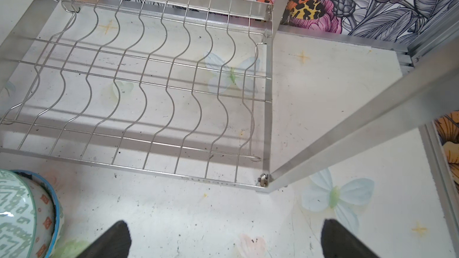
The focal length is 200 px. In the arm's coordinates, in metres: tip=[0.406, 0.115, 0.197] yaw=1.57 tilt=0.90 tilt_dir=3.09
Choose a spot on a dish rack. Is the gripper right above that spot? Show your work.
Dish rack: pixel (9, 59)
Spot straight below the gripper: (214, 220)
Offset right in the image ≈ -0.285 m
Offset up in the image ≈ 0.192 m
Image right, in the arm's axes = (cos(yaw), sin(yaw)) = (cos(1.57), sin(1.57)) = (0.001, 1.000)
Image up, in the arm's axes = (-sin(yaw), cos(yaw)) = (-1.000, 0.001)
Move = offset right × image right + offset up × image up = -0.285 × (0.001, 1.000) + 0.192 × (-1.000, 0.001) = (-0.192, -0.285) m
Target = tip + move = (0.406, 0.115) + (-0.192, -0.285) = (0.214, -0.170) m
Length of the move = √((-0.192)² + (-0.285)²) = 0.344 m
Lined up (within 0.02 m)? 0.344 ≥ 0.02, so no
